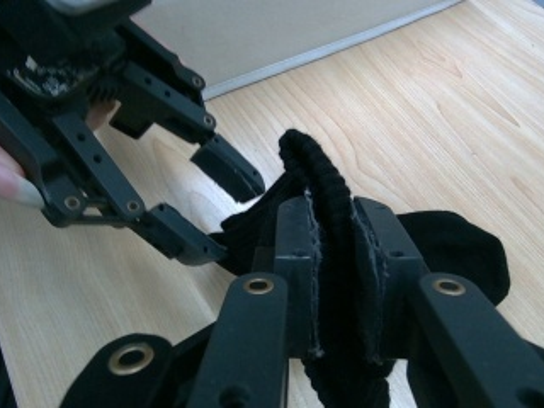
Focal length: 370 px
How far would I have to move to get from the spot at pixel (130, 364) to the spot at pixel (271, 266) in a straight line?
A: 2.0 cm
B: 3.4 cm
B
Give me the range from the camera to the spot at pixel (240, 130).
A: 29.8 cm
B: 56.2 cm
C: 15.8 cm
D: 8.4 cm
A
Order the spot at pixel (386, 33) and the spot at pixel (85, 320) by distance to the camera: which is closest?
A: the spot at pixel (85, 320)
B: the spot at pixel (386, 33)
A
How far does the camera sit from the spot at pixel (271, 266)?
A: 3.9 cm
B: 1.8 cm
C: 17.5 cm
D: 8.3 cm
D
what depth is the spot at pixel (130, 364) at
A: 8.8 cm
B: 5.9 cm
B
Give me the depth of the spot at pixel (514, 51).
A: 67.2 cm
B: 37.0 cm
B
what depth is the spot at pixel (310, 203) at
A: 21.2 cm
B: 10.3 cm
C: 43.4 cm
B
